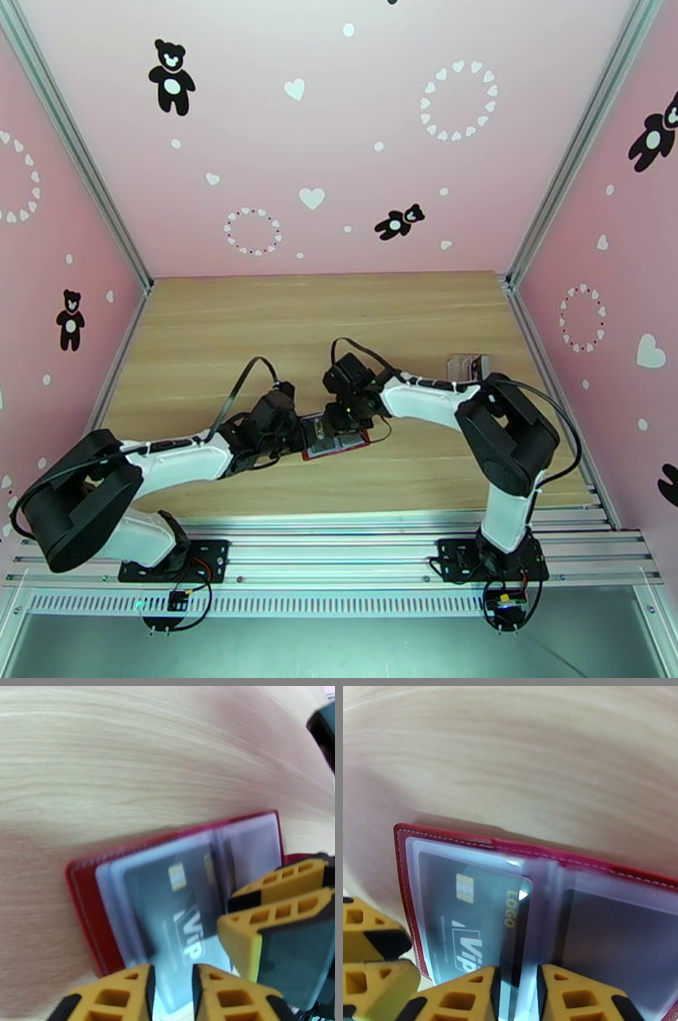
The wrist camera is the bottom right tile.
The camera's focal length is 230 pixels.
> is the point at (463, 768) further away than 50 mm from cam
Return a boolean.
true
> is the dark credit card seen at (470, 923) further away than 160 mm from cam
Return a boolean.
false
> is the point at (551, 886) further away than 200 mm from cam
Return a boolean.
false
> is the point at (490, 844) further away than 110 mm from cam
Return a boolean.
false
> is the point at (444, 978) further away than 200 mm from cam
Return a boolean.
false
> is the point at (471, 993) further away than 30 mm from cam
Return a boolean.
true
